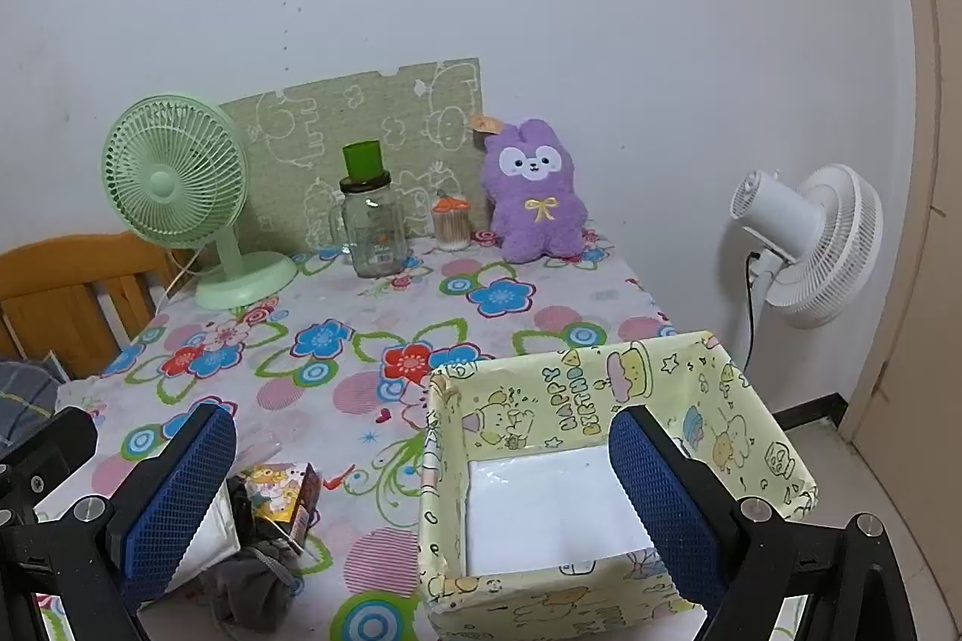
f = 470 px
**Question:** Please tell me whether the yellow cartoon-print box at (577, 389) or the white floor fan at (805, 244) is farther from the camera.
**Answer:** The white floor fan sits farther back.

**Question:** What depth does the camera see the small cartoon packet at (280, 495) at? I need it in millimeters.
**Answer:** Close to 299mm.

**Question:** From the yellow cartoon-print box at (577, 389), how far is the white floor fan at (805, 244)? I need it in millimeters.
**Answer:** Close to 582mm.

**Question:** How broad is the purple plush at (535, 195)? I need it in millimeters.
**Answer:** Roughly 125mm.

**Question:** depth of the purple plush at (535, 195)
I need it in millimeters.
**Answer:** 621mm or so.

